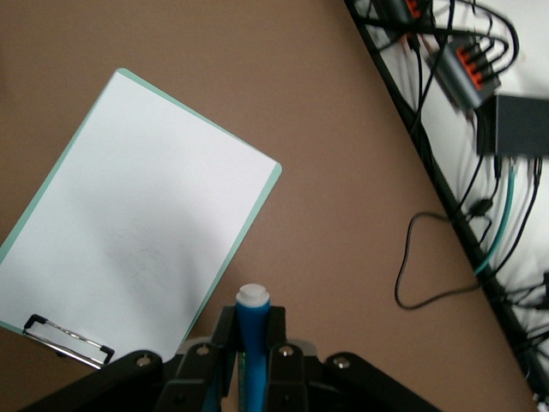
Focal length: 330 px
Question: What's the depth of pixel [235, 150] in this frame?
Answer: 15.8 inches

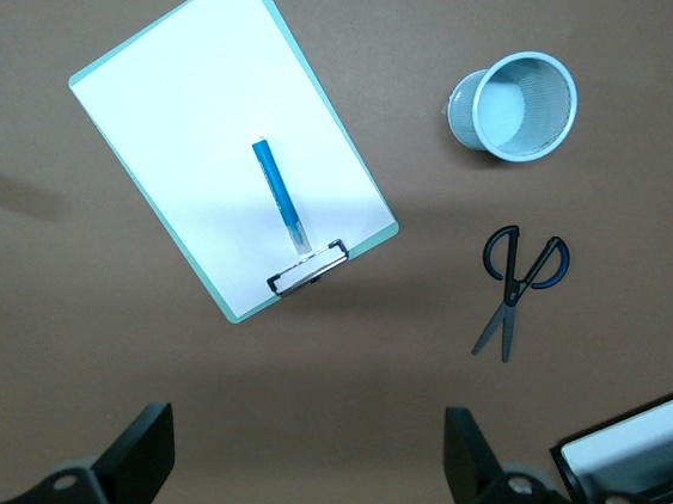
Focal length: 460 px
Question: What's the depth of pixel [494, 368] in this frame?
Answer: 21.7 inches

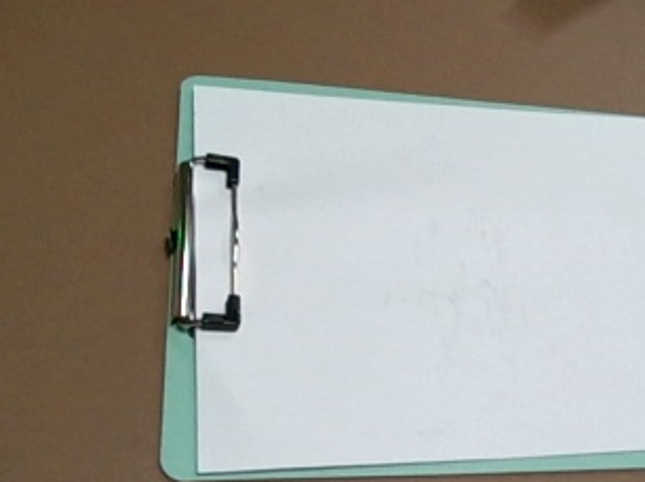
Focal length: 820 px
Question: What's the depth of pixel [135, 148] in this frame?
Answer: 15.9 inches

